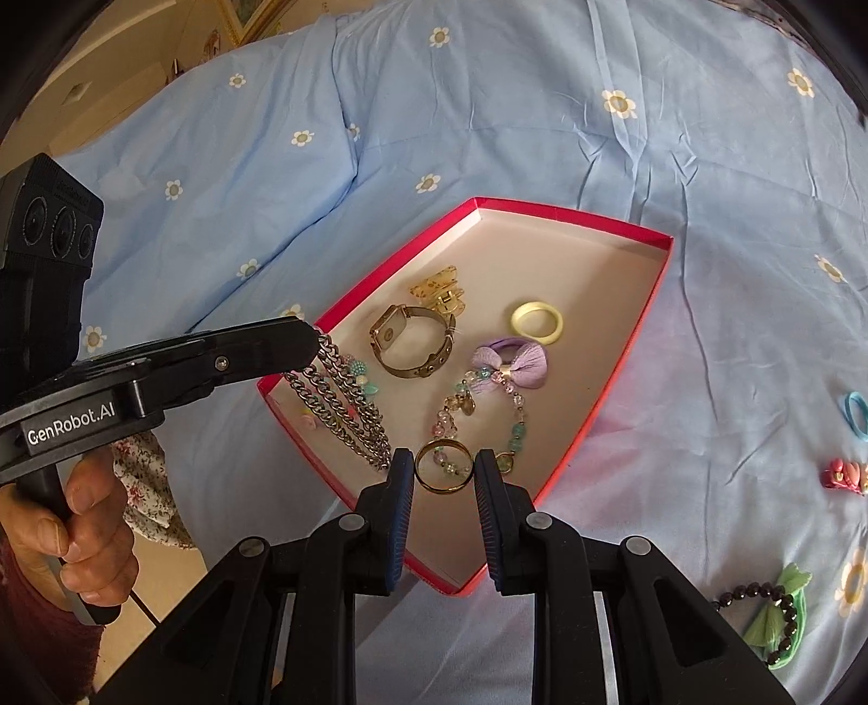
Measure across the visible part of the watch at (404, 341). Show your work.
Real size ≈ 6.1 cm
Edges: (370, 337), (452, 348)
Size in pixels = √((452 − 370)² + (348 − 337)²) = 83 px
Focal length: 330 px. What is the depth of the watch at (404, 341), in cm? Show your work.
Distance from the camera = focal length × real size ÷ size in pixels = 330 × 6.1 ÷ 83 = 24.3 cm
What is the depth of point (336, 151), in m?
0.571
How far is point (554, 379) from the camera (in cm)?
19.3
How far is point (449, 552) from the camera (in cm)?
14.8
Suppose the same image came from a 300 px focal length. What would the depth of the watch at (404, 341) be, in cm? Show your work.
Distance from the camera = focal length × real size ÷ size in pixels = 300 × 6.1 ÷ 83 = 22.0 cm
